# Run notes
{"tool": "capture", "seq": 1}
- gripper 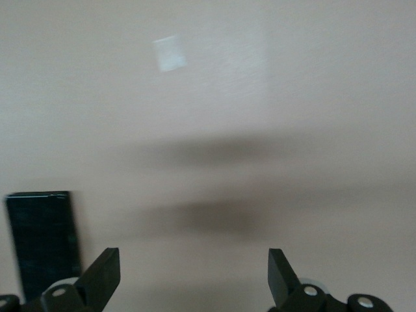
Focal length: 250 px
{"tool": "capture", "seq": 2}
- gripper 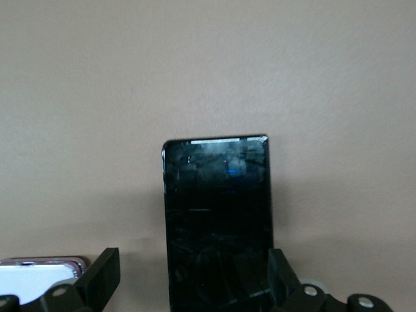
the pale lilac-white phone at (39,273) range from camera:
0.174m
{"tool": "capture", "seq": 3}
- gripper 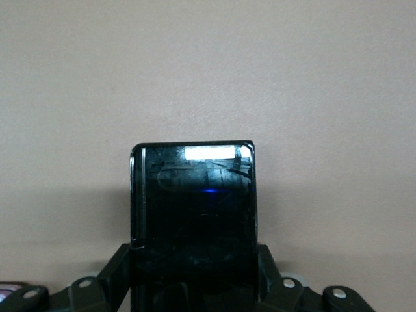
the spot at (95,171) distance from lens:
0.152m
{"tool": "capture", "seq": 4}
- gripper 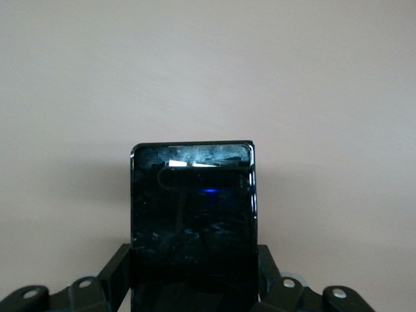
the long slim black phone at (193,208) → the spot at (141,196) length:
0.029m
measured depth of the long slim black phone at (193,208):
0.135m
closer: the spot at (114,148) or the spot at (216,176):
the spot at (216,176)
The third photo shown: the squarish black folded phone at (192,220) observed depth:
0.136m
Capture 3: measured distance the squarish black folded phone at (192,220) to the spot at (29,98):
0.122m
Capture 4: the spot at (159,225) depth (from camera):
0.135m
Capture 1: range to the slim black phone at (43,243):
0.283m
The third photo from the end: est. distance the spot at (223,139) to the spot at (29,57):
0.160m
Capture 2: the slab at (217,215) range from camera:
0.164m
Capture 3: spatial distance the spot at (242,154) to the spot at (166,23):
0.093m
